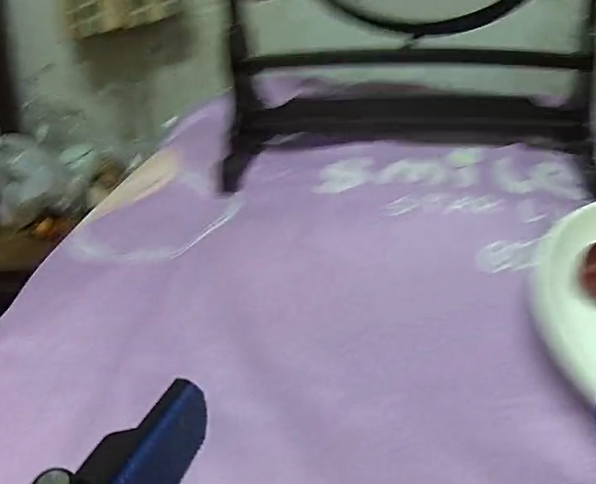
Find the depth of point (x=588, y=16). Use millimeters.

344 millimetres

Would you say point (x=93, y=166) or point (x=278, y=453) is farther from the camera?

point (x=93, y=166)

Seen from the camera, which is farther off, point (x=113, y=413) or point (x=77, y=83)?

point (x=77, y=83)

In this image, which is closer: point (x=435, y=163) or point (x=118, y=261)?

point (x=118, y=261)

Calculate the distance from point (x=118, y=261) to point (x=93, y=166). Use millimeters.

878 millimetres

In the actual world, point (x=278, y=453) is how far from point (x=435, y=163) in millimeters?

309 millimetres

